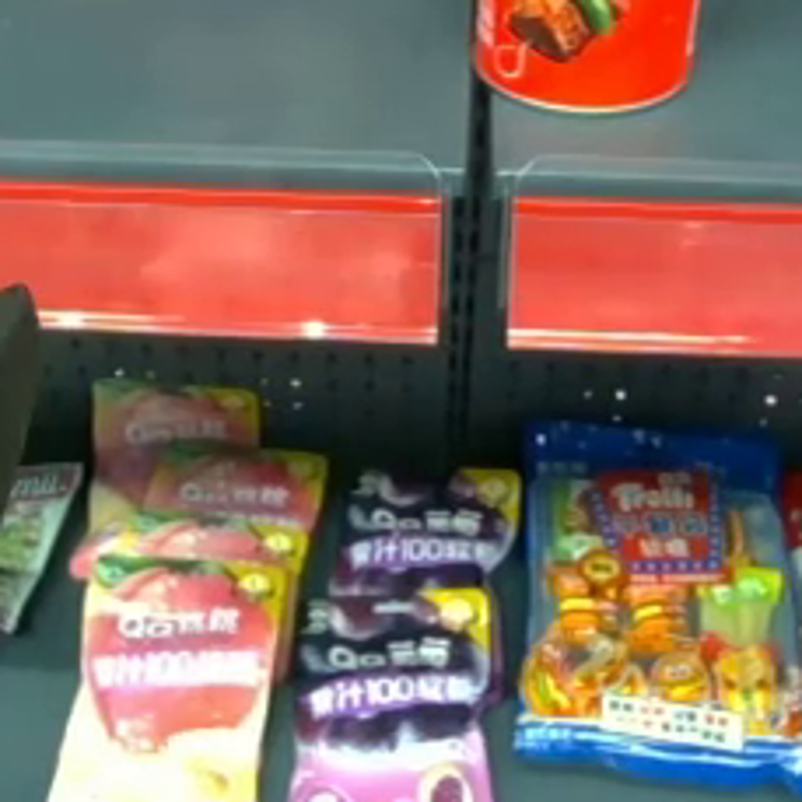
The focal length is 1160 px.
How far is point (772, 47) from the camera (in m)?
0.368
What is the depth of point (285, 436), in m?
0.769
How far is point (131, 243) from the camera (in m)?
0.309
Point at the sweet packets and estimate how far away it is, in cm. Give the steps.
Location: (415, 656)
Edge pixels: (299, 655), (501, 671)
Apparent size = √((501 - 299)² + (671 - 655)²) = 203 px
Physical size ≈ 11.4 cm
Depth = focal length · physical size / apparent size = 1160 · 11.4 / 203 = 65.1 cm
